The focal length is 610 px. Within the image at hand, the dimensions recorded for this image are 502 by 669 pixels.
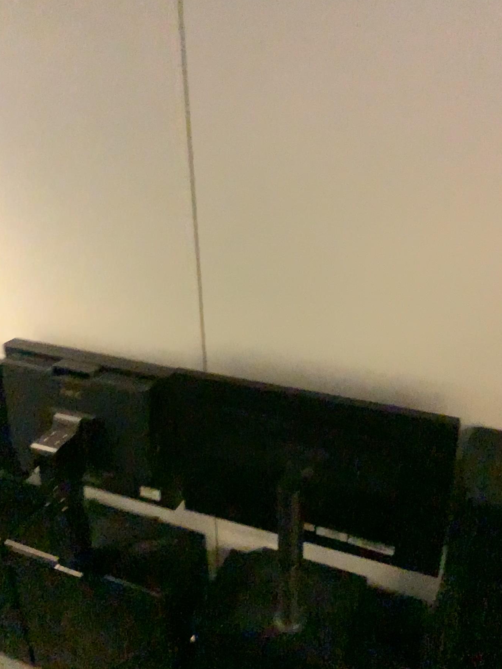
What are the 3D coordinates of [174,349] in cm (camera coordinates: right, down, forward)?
(-17, 3, 132)

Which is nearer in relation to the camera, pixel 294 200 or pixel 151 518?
pixel 294 200

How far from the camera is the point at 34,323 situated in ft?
4.88

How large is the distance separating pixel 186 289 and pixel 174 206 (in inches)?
6.7

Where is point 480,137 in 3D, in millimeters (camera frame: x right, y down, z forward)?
(346, -296, 913)

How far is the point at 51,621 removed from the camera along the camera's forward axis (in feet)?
5.53

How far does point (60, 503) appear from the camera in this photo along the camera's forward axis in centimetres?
161

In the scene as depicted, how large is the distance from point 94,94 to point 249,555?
3.50ft

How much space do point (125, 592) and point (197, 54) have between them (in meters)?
1.18

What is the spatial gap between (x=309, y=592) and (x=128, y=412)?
1.75ft

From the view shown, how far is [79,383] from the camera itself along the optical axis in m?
1.33

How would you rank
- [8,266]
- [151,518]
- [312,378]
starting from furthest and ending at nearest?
[151,518] > [8,266] > [312,378]

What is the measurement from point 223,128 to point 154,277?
0.35 m

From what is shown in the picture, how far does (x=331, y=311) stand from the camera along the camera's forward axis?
3.72 ft

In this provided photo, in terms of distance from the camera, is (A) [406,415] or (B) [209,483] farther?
(B) [209,483]

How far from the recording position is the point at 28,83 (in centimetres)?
121

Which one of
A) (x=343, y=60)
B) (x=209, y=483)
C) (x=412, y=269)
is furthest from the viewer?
(x=209, y=483)

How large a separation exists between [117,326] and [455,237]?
2.48ft

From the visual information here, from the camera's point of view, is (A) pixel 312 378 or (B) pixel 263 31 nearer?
(B) pixel 263 31

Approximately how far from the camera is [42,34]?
3.78ft

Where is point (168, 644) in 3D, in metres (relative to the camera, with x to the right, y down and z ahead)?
(-0.20, 0.74, 1.46)

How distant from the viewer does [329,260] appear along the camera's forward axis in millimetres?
1093

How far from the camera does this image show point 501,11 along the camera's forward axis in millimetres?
843
